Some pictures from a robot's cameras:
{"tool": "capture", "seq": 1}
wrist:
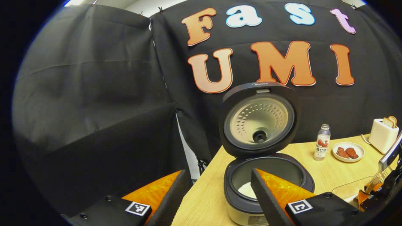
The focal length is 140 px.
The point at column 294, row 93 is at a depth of 10.8 inches.
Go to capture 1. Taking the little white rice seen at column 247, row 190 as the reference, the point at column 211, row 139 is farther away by 31.2 inches.
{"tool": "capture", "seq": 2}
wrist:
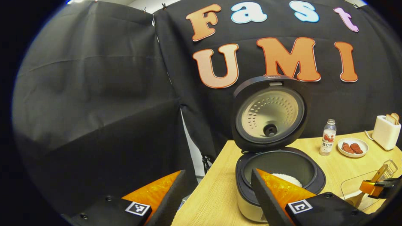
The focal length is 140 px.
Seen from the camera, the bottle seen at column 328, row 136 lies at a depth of 16.1 inches.
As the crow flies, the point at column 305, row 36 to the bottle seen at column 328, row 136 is 25.4 inches.
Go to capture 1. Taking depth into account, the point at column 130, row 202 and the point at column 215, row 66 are 36.0 inches apart.
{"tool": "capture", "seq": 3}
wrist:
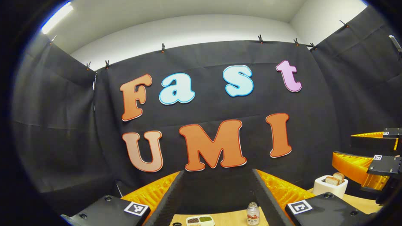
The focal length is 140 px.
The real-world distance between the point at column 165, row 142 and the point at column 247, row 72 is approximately 28.2 inches.
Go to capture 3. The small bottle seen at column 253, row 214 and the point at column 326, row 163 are 22.4 inches apart.
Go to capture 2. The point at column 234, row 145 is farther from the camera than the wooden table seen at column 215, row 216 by 20.3 inches.
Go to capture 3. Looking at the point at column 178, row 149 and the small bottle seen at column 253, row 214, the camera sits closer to the small bottle seen at column 253, row 214.
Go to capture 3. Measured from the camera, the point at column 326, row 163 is 20.4 inches away.
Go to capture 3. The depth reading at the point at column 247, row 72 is 31.6 inches.
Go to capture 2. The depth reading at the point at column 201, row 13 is 30.7 inches.
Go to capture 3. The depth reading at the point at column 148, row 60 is 38.5 inches.
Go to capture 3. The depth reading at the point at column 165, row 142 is 32.5 inches.
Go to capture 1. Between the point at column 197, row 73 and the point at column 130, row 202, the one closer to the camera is the point at column 130, row 202.
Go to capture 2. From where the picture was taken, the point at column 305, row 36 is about 19.6 inches away.
